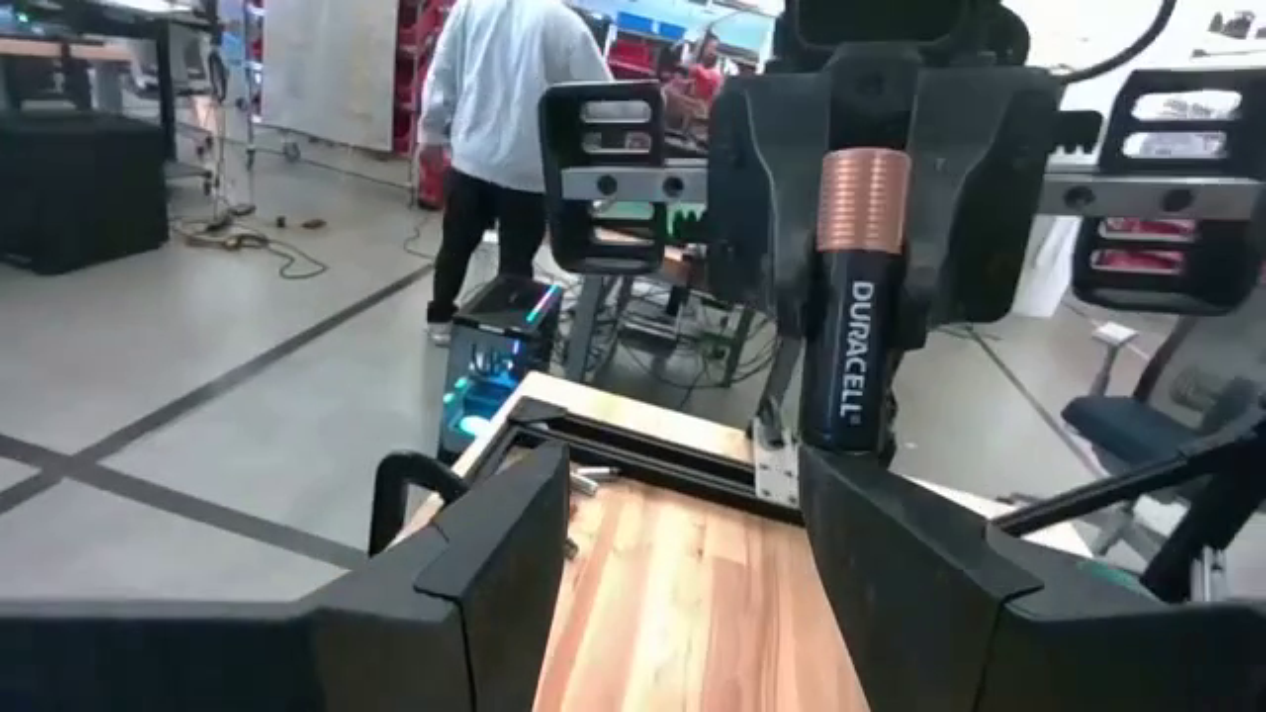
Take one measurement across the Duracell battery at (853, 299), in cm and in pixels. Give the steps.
Real span ≈ 1.3 cm
Endpoints: (815, 296), (892, 303)
Span in pixels = √((892 - 815)² + (303 - 296)²) = 77 px
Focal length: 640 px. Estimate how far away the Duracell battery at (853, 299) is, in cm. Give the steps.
Depth = focal length × real span / span in pixels = 640 × 1.3 / 77 = 10.8 cm
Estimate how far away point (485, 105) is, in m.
2.038
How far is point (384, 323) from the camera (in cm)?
287.9
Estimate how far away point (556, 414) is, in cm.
78.4
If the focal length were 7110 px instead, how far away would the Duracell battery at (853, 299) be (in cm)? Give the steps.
Depth = focal length × real span / span in pixels = 7110 × 1.3 / 77 = 120.0 cm
